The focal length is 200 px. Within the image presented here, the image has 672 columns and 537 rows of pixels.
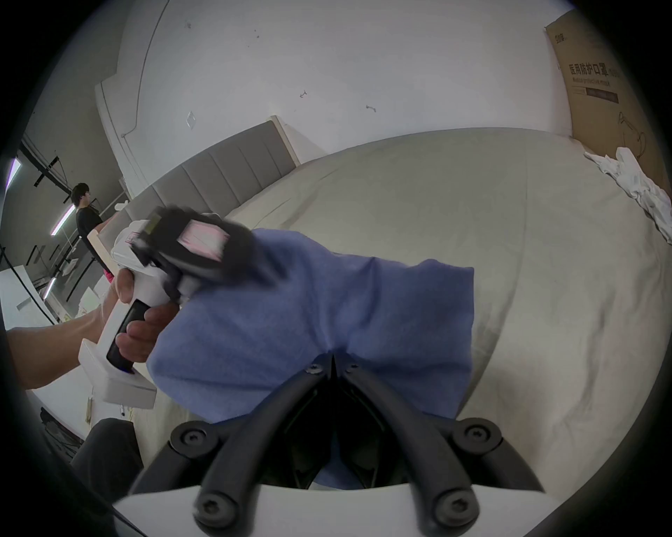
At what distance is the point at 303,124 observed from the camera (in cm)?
95.0

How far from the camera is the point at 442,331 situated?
0.329 feet

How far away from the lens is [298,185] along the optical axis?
0.59 metres

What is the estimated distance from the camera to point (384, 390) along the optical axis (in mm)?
66

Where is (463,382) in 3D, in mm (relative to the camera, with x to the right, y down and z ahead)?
(68, 61, 81)

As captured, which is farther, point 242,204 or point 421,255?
point 242,204

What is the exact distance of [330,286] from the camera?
0.12 m

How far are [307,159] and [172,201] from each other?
2.703 ft

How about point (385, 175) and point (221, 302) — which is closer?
point (221, 302)

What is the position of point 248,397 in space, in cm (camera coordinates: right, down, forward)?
(-5.5, 8.1, 10.1)

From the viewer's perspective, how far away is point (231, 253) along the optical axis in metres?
0.09

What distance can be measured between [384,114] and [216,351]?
1.03 metres

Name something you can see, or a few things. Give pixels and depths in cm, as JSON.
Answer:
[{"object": "shirt", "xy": [328, 319], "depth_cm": 12.0}]

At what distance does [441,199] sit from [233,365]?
274 millimetres

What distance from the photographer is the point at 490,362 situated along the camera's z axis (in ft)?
0.27

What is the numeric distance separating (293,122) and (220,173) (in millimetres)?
544

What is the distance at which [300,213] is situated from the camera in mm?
365

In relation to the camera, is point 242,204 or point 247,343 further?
point 242,204
